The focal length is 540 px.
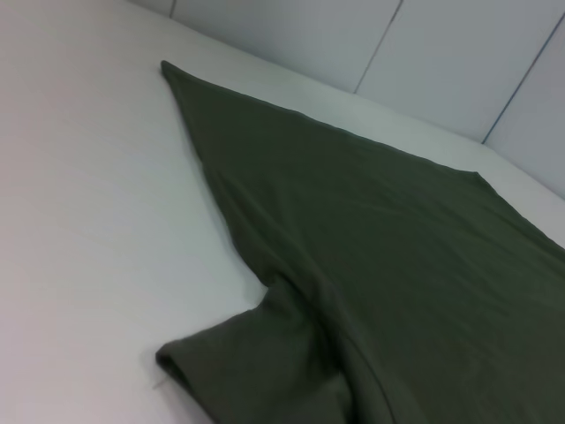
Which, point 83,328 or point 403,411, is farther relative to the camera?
point 403,411

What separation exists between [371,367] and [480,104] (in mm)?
1074

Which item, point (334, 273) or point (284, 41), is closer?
point (334, 273)

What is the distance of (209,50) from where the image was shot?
0.86 metres

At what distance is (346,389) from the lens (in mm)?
266

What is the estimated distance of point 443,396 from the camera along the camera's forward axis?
11.53 inches

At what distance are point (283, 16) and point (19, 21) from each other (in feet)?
1.73

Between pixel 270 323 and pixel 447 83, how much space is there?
3.323ft

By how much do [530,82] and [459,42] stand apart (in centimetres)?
21.6

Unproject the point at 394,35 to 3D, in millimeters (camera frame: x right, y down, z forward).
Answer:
(231, -356, 1070)

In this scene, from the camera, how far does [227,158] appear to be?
47.5cm

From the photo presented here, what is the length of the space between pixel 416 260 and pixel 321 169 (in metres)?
0.16

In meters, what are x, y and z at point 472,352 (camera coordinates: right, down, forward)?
(0.127, 0.089, 0.353)

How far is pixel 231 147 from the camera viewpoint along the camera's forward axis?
1.654 feet

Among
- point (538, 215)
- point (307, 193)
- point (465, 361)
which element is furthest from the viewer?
point (538, 215)

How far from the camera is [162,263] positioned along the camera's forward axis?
0.970 ft

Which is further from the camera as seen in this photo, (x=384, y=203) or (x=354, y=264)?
(x=384, y=203)

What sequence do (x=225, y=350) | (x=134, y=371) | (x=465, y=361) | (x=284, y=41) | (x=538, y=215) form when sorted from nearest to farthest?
(x=134, y=371)
(x=225, y=350)
(x=465, y=361)
(x=538, y=215)
(x=284, y=41)

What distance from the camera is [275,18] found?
3.235 ft

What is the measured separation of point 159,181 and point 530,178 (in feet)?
3.20

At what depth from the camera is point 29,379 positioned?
0.645 ft

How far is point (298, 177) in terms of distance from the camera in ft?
1.69

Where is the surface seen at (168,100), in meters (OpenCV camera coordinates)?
(-0.113, -0.120, 0.558)
